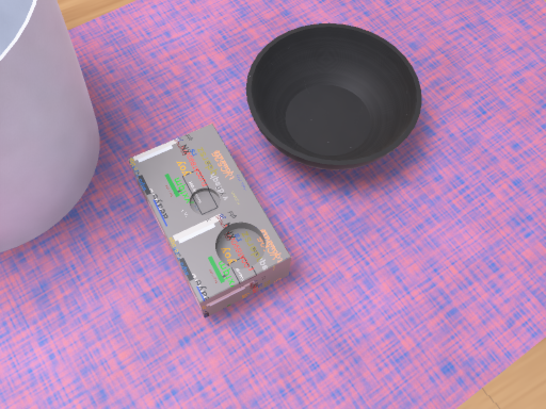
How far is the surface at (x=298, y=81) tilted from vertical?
About 53°.

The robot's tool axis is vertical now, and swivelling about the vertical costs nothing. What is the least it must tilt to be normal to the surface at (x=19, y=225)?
About 85°.

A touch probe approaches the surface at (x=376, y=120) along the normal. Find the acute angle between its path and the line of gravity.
About 34°.

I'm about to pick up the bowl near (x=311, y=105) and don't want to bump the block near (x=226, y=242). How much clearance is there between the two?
About 0.02 metres.

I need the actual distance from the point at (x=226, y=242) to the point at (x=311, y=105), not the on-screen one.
About 0.12 metres.

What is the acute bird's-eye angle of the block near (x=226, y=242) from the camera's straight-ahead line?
About 31°.

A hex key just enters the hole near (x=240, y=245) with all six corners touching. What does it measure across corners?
About 0.03 metres.

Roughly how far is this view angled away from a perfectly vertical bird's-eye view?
About 26°.

